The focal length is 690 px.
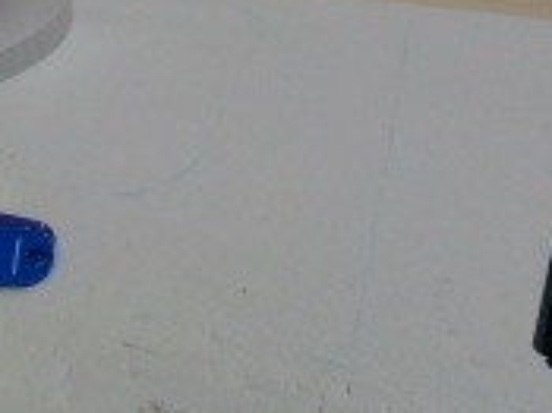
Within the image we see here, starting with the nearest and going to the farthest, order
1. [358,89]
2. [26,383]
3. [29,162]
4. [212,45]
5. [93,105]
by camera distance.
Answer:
[26,383], [29,162], [93,105], [358,89], [212,45]

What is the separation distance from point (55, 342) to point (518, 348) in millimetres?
138

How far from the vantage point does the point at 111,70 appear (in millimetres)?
327

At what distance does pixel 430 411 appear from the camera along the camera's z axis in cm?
20.0

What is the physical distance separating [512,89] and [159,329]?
8.02 inches

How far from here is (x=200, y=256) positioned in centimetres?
23.6

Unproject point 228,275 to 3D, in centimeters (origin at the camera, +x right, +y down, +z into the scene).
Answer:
(-1.7, 2.3, 23.1)

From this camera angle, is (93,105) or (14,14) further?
(14,14)

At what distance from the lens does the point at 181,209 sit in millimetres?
254

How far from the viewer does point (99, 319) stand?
21.1cm

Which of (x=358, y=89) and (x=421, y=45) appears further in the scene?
(x=421, y=45)

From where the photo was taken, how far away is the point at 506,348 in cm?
21.9

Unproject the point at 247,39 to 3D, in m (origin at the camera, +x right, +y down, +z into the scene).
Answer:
(-0.016, -0.086, 0.356)

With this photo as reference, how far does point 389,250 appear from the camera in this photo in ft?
0.808

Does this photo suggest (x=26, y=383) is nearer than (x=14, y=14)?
Yes

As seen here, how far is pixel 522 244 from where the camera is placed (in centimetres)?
25.4

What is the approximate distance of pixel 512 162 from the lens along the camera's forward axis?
0.289 meters

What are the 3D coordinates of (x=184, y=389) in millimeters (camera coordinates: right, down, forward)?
(-27, 52, 196)

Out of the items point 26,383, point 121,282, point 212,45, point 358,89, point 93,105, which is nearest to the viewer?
point 26,383

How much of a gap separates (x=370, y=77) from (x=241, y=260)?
135 millimetres

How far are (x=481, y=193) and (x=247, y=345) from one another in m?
0.114

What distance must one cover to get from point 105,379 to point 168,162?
10.5 centimetres

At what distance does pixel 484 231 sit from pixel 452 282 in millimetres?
29
